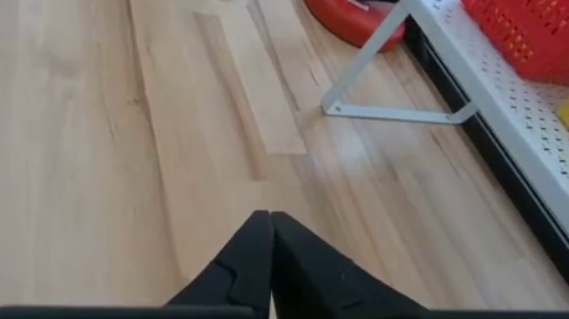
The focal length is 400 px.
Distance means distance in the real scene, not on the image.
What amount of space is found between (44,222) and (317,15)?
1.331 ft

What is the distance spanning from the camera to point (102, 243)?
0.231m

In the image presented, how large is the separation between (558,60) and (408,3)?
0.348 ft

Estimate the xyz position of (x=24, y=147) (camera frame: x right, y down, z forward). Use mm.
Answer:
(-168, -8, 240)

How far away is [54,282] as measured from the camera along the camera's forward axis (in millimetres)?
206

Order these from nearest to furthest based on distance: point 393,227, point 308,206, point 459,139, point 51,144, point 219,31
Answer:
point 51,144
point 308,206
point 393,227
point 219,31
point 459,139

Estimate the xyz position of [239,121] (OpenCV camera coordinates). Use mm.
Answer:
(-40, -33, 346)

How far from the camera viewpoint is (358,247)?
327mm

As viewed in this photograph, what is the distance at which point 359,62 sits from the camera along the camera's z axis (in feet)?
1.181

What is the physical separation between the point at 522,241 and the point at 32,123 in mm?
464

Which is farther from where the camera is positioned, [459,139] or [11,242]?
[459,139]

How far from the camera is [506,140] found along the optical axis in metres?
0.256

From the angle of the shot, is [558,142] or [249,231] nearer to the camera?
[249,231]

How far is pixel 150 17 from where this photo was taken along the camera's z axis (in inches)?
14.53

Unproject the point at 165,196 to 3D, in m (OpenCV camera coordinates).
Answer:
(-0.082, 0.026, 0.269)

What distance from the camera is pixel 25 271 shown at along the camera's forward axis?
20.2 cm

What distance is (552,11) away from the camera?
0.276 m

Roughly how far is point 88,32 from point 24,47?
56 millimetres

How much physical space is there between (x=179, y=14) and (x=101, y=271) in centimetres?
27.2

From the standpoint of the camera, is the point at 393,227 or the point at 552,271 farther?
the point at 552,271

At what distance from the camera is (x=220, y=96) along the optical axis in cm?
35.2

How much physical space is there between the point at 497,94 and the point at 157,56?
26.1cm

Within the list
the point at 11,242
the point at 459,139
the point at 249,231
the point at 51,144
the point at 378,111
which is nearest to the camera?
the point at 249,231
